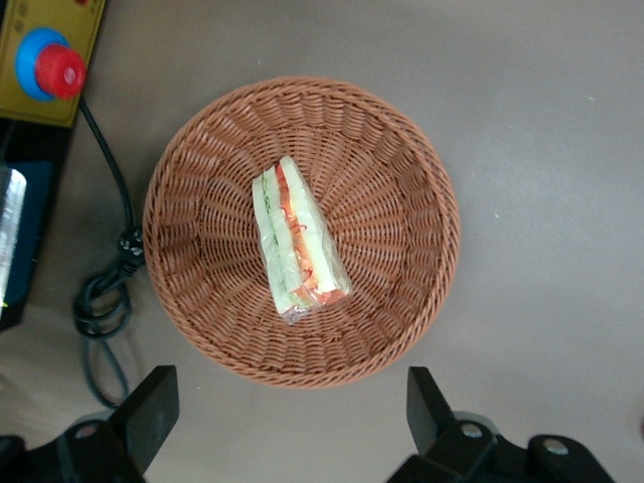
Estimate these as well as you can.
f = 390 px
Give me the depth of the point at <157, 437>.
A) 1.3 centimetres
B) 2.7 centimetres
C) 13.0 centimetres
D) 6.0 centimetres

C)

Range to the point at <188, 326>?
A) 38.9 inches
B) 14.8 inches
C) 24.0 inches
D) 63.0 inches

B)

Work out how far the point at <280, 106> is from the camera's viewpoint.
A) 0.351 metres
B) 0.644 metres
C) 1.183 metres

A)

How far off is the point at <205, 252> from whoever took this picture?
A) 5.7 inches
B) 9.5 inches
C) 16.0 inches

C)

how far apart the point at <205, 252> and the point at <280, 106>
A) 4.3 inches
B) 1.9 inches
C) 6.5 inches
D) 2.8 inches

C)

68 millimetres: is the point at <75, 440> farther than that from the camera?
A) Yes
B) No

A)

